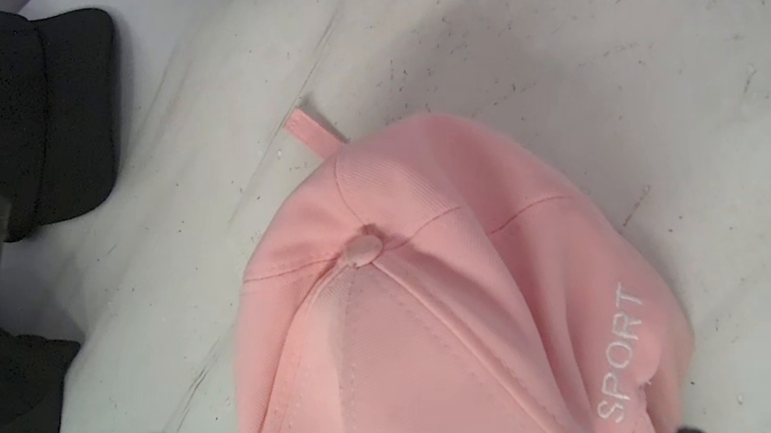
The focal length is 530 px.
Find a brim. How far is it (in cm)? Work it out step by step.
Location: (80, 159)
Opposite edges: (75, 11), (75, 216)
Apparent span = 216 - 11 = 205 px
True span ~ 17.3 cm
Distance = focal length * true span / apparent span = 530 * 17.3 / 205 = 44.7 cm
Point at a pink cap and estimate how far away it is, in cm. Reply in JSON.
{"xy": [459, 327], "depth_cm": 16.9}
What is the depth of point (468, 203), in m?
0.198
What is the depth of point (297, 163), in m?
0.360
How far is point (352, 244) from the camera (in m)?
0.202
